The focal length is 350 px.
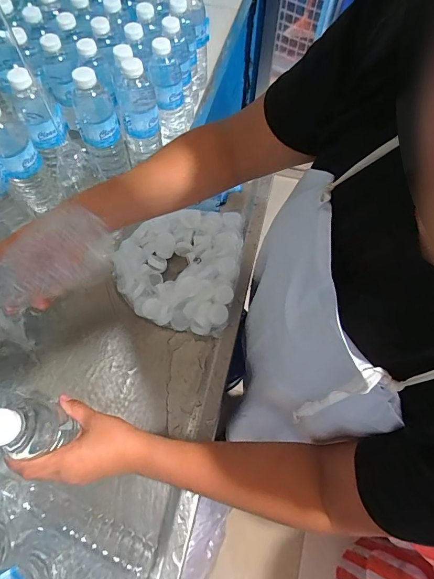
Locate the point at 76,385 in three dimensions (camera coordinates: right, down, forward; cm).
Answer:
(-20.8, 14.2, 52.2)

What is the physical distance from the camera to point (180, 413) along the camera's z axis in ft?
1.67

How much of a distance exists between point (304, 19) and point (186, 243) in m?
1.98

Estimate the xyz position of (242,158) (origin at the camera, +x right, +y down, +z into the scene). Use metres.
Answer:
(0.031, -0.158, 0.426)

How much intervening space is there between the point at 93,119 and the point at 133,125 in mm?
64

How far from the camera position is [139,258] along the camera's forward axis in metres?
0.58

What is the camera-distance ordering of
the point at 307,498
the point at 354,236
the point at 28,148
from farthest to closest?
1. the point at 28,148
2. the point at 307,498
3. the point at 354,236

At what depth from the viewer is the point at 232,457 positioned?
380 millimetres

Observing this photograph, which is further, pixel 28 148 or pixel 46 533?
pixel 28 148

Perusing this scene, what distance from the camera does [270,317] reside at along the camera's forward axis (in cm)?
39.1

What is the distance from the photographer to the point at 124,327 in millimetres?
564

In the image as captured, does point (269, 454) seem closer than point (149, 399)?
Yes

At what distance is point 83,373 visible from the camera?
1.746 ft

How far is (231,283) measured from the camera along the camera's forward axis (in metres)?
0.56

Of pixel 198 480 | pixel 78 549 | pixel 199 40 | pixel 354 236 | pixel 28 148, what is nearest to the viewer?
pixel 354 236

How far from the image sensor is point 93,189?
1.372ft

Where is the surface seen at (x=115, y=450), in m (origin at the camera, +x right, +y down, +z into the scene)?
(-0.111, 0.176, 0.386)

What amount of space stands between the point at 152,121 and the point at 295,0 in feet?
6.05

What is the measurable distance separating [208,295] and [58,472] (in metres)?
0.29

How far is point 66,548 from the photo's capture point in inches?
16.90

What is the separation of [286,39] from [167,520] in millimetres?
2428

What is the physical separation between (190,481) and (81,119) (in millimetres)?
519

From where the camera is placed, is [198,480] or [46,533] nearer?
[198,480]
